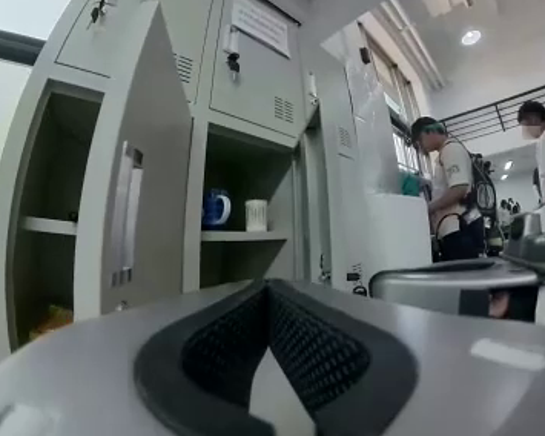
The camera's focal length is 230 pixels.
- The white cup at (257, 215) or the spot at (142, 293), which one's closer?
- The spot at (142, 293) is closest.
